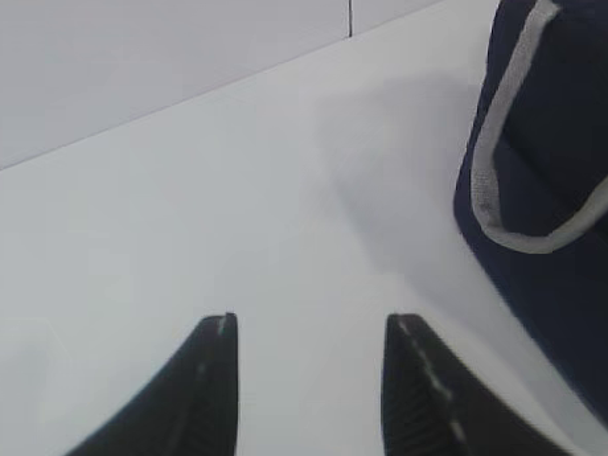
Operator: Depth to pixel (x=38, y=58), please. Tell me briefly.
Robot: 0.544 meters from the camera.
Operator: Say the depth of pixel (x=439, y=44). Tell me briefly.
Robot: Roughly 0.678 meters from the viewpoint.
Operator: Need to know the nearer one: pixel (x=349, y=177) or pixel (x=566, y=329). Tell me briefly.
Robot: Pixel (x=566, y=329).
Operator: Is pixel (x=534, y=37) in excess of 0.8 meters from the lens?
Robot: no
Operator: does pixel (x=50, y=48) exceed 0.87 meters in distance from the camera
Robot: no
Operator: Now find how far pixel (x=349, y=177) is from pixel (x=332, y=455). Tell me briefly.
Robot: Roughly 0.239 meters.
Operator: What depth would a depth sensor at the camera report for pixel (x=332, y=455)? Answer in a sentence.
Robot: It's 0.428 meters away.
